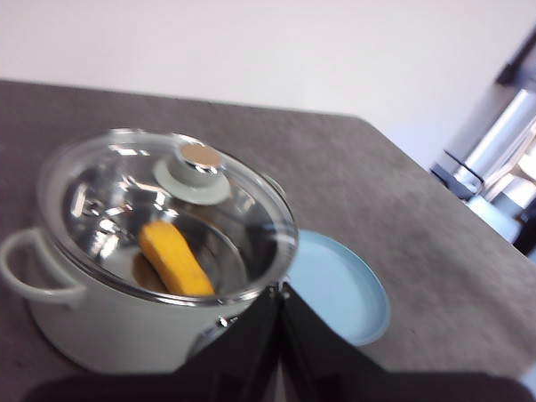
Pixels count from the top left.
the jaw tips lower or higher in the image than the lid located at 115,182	lower
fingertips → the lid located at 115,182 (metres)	0.33
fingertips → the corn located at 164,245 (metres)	0.29
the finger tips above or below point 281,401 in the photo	above
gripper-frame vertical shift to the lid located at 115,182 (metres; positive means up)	-0.04
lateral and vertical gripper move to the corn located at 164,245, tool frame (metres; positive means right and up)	(-0.11, -0.10)
